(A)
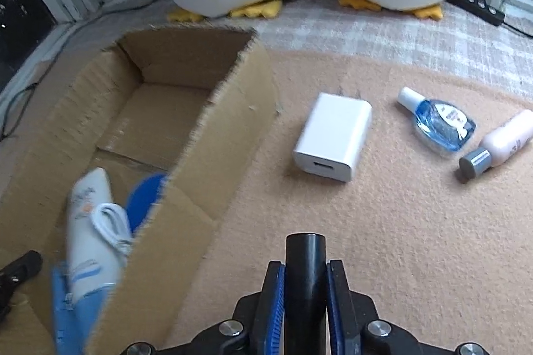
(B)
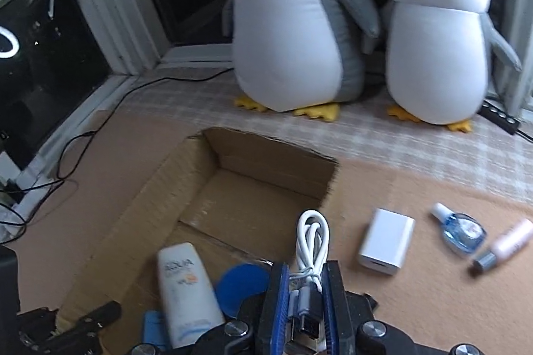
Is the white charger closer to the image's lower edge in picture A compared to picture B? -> no
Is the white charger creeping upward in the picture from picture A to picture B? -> no
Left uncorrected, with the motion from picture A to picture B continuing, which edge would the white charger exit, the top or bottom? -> bottom
